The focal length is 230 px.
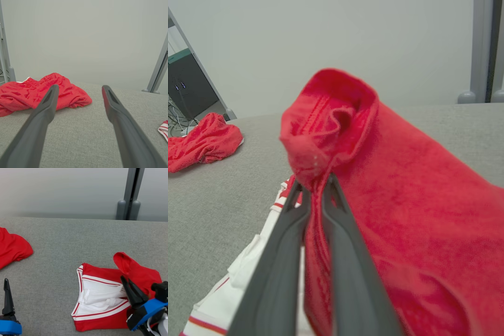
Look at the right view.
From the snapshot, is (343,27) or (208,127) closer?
(208,127)

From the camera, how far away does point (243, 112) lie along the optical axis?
101.2cm

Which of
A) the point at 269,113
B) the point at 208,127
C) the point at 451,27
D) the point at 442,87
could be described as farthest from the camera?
the point at 269,113

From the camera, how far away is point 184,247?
0.795ft

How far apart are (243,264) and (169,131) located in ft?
7.430

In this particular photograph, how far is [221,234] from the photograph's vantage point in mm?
239

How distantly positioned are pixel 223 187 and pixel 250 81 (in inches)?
27.05

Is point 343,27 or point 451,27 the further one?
point 343,27

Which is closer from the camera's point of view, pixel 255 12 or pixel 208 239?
pixel 208 239

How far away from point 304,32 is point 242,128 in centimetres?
35.4

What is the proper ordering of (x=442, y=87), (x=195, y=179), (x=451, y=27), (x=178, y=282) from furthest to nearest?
(x=442, y=87) > (x=451, y=27) > (x=195, y=179) > (x=178, y=282)

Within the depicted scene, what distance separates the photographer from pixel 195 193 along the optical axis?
1.043 feet

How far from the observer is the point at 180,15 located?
77.7cm

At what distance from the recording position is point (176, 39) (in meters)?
2.301

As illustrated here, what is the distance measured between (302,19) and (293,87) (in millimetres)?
224

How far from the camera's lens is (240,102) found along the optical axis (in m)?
0.969

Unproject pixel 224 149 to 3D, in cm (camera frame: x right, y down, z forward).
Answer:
(-18.8, -3.2, 36.6)

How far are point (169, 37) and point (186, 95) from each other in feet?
3.625

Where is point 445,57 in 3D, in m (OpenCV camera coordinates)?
(0.250, -0.255, 0.532)

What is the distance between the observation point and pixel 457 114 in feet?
0.998

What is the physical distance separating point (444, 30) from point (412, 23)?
0.071 m

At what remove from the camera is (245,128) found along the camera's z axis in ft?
1.541

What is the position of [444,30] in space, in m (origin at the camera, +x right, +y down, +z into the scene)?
(0.235, -0.299, 0.498)
